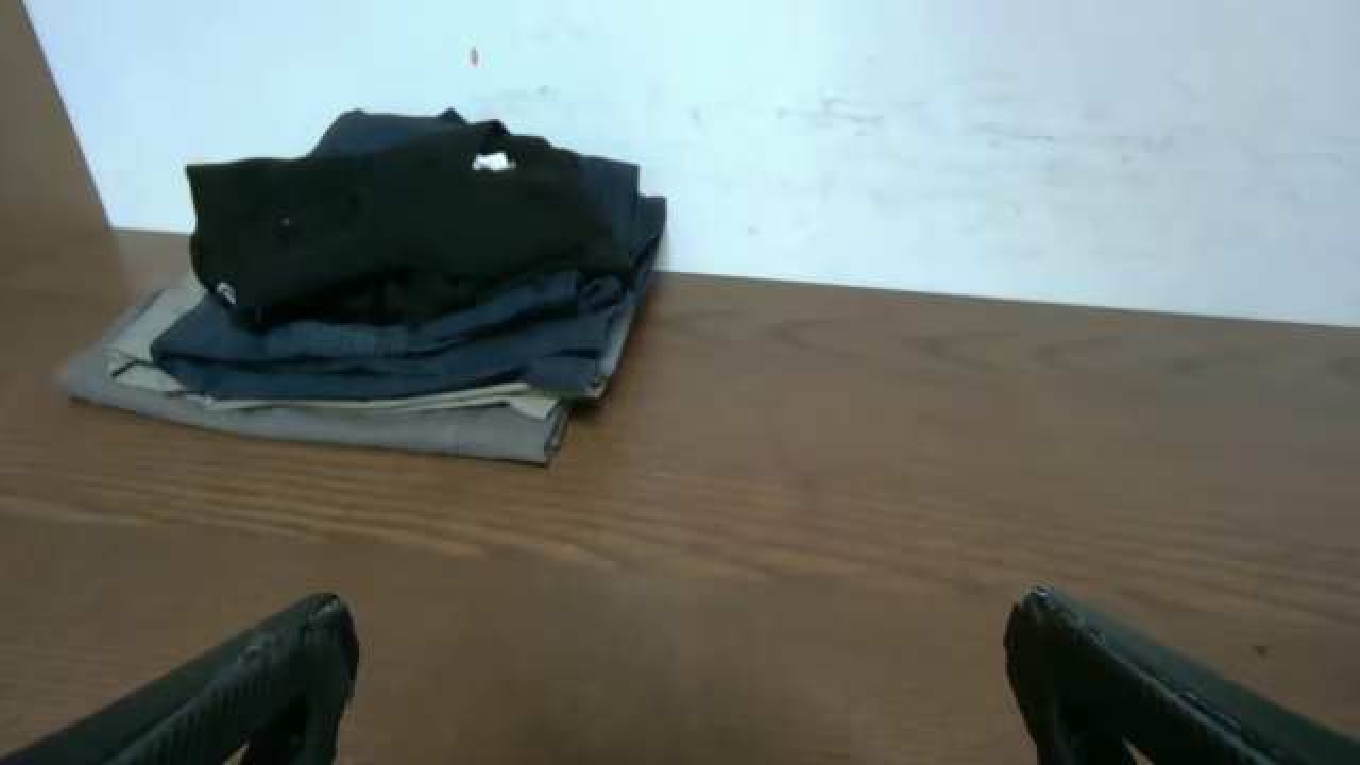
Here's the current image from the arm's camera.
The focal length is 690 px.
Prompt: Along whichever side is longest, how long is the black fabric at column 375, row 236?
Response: 21.7cm end to end.

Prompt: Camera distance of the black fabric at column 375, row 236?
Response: Close to 37.4cm.

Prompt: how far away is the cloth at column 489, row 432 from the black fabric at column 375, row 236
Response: That's roughly 12.5cm.

